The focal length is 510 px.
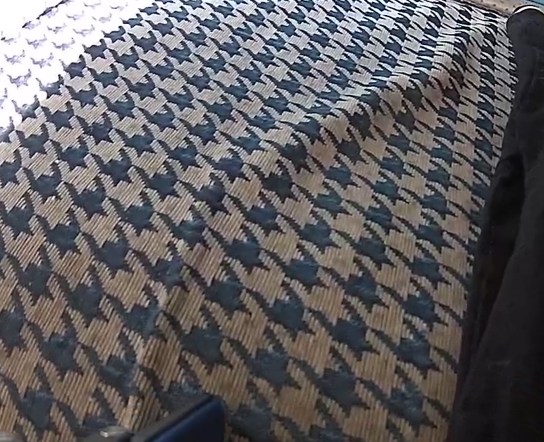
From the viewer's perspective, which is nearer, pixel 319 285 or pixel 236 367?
pixel 236 367

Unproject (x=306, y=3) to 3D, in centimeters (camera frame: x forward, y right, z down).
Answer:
(36.4, 1.9, -16.6)

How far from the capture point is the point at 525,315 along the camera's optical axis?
18.6 centimetres

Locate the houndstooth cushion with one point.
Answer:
(214, 221)

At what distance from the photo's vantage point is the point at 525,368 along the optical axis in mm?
170

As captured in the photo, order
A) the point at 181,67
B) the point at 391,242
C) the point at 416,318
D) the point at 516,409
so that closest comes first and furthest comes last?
the point at 516,409, the point at 416,318, the point at 391,242, the point at 181,67

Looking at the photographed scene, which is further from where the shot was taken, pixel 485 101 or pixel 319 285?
pixel 485 101

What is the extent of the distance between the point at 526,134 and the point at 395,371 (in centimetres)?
17.3

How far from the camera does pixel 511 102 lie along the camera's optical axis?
0.31 meters

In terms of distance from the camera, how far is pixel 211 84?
0.28m

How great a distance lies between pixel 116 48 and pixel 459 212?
0.22 metres

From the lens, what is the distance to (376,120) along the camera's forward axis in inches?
10.82

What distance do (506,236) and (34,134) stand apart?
0.761 ft

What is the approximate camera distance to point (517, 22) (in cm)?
32.9

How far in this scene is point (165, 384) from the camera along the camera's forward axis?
158 millimetres

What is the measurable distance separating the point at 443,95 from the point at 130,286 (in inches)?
8.89

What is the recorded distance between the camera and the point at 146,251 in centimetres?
19.3

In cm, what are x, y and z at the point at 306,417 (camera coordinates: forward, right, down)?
(15.6, 0.9, 6.3)
